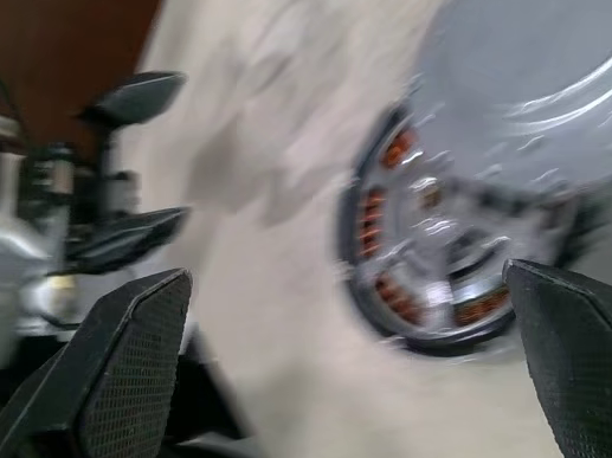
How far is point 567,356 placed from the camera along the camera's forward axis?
0.077 metres

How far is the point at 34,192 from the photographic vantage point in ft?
0.820

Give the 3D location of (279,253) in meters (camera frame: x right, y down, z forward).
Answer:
(-0.014, 0.014, 0.257)

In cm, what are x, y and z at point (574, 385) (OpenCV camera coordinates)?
(4.4, 2.5, 7.5)

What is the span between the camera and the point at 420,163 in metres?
0.162

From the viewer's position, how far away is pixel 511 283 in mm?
97

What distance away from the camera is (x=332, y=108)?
0.245 metres

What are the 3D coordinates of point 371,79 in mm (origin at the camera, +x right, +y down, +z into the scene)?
(31, -70, 222)

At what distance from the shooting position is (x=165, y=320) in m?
0.084

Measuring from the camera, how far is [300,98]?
0.271m

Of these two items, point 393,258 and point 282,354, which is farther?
point 282,354

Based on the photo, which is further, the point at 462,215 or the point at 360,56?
the point at 360,56

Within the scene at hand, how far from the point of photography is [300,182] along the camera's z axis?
10.03 inches

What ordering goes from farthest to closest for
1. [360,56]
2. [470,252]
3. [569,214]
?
[360,56]
[470,252]
[569,214]

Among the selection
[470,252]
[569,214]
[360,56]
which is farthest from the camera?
[360,56]

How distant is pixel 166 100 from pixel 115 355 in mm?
243

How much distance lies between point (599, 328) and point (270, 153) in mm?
236

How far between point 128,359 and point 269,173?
0.223m

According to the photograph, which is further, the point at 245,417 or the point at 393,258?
the point at 245,417

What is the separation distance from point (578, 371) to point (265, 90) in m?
0.268

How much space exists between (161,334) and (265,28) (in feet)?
0.944

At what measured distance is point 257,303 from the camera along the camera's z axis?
266 millimetres

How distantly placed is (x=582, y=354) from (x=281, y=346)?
0.181m
